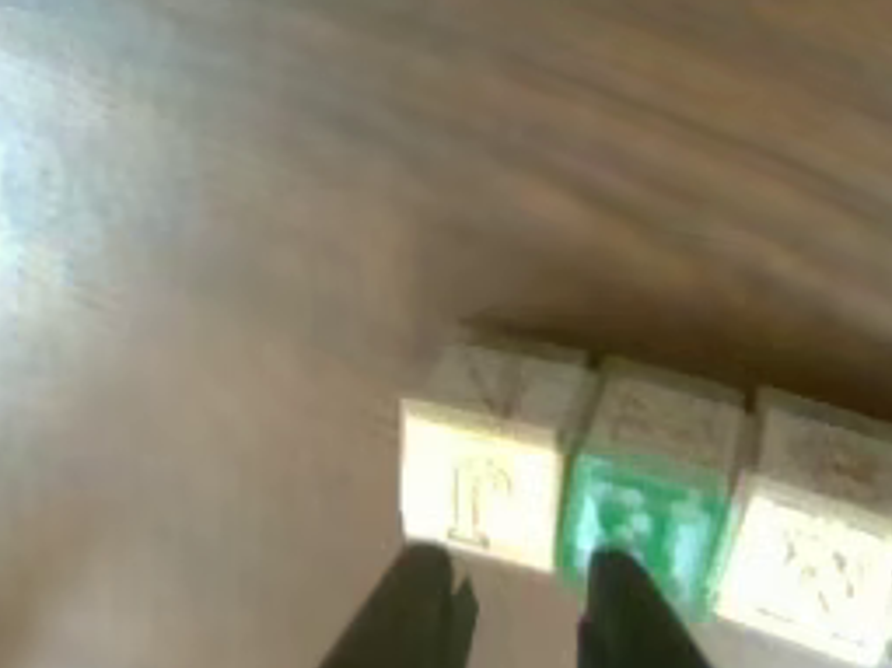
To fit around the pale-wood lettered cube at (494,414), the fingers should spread 1.2 inches.
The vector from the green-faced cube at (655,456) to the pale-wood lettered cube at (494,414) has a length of 1.2 inches.
